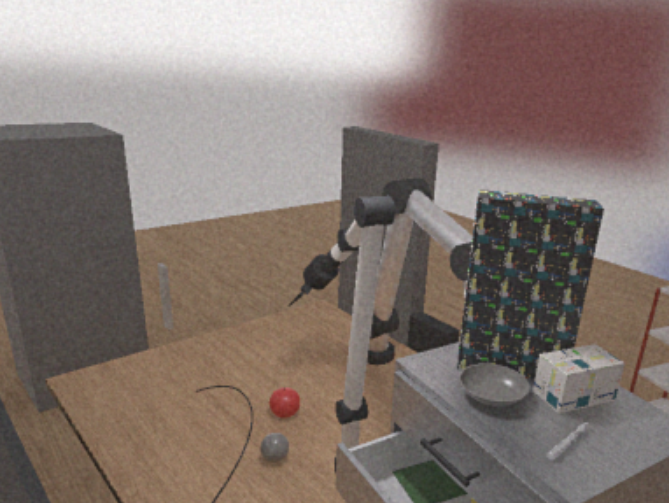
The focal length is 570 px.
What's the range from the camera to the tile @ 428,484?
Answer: Approx. 104.3 centimetres
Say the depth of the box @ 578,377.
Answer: Approx. 86.0 centimetres
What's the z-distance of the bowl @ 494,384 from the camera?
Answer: Approx. 94.8 centimetres
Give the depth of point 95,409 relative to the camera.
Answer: Approx. 150.2 centimetres
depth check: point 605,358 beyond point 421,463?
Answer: No
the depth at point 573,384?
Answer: Approx. 86.2 centimetres
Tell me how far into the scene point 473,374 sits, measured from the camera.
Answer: Approx. 95.9 centimetres
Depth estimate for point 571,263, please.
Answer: Approx. 89.6 centimetres
